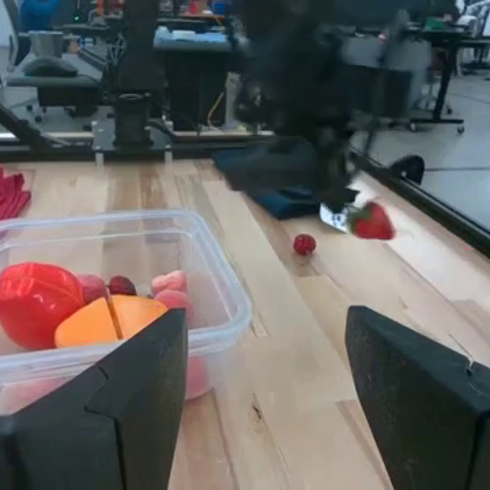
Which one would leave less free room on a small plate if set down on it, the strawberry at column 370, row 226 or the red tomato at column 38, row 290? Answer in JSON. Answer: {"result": "the red tomato"}
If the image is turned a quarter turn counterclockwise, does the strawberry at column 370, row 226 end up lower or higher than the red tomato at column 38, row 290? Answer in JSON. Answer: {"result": "higher"}
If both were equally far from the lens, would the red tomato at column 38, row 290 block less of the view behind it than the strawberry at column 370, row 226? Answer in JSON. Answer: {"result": "no"}
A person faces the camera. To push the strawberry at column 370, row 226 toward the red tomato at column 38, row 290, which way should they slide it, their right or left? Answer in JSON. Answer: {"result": "right"}
